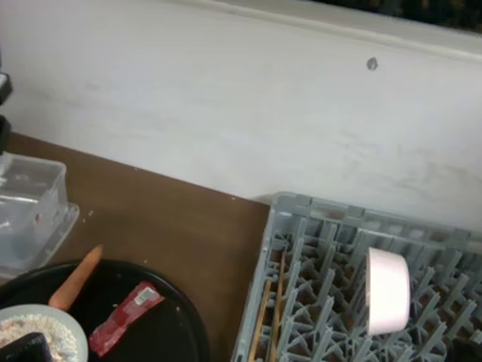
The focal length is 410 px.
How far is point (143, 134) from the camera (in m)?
0.862
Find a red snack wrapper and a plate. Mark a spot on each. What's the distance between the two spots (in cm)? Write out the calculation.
Red snack wrapper: at (143, 298), depth ≈ 63.6 cm
Plate: at (24, 310), depth ≈ 58.5 cm
Offset in the image plane ≈ 16.1 cm
Depth offset = 63.6 − 58.5 = 5.1 cm
Straight-line distance = √(offset in the image plane² + depth offset²) = √(16.1² + 5.1²) = 16.9 cm
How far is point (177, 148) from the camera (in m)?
0.855
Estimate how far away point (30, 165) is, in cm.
73.6
